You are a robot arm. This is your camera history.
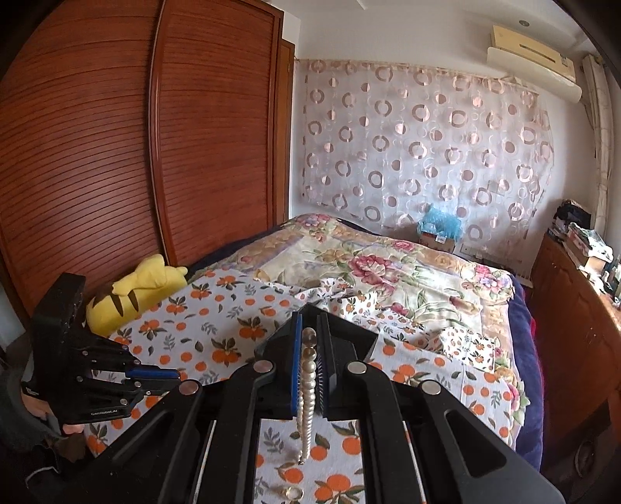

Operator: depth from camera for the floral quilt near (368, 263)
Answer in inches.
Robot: about 46.5 inches
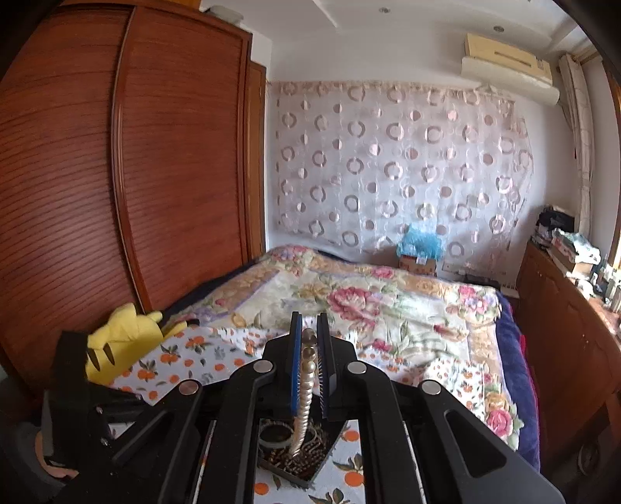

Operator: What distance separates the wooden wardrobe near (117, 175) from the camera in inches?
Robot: about 23.4 inches
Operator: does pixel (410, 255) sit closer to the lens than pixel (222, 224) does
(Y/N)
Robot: N
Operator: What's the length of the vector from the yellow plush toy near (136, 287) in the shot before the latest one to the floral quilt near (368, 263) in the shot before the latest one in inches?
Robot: about 40.2 inches
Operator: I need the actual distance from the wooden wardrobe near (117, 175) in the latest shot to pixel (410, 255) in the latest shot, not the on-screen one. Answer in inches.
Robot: about 74.3 inches
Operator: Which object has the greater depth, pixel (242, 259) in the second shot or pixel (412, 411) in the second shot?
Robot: pixel (242, 259) in the second shot
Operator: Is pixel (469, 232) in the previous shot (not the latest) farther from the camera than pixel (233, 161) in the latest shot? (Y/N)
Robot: Y
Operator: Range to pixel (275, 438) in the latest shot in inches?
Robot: about 10.5 inches
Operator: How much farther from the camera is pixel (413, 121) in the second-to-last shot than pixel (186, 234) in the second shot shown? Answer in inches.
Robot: 22.2 inches
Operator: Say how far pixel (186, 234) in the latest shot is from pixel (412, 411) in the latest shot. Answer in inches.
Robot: about 43.7 inches
